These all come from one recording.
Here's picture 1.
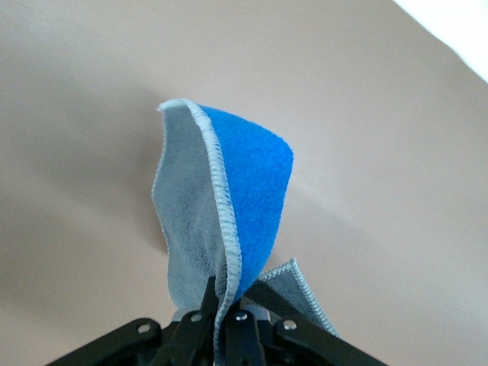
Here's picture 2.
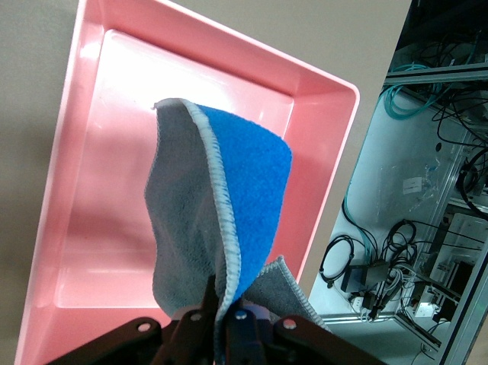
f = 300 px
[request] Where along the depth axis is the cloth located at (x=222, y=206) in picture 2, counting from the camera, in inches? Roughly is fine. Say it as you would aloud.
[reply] Five inches.
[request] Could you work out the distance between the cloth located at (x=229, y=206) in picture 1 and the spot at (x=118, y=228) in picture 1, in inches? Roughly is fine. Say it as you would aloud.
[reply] Nine inches.
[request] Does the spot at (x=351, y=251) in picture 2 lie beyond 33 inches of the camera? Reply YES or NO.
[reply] YES.
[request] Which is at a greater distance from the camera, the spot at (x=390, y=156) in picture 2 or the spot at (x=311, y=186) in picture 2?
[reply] The spot at (x=390, y=156) in picture 2.
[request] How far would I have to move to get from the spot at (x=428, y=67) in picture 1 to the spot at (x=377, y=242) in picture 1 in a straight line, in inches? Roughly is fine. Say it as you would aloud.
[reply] Nine inches.
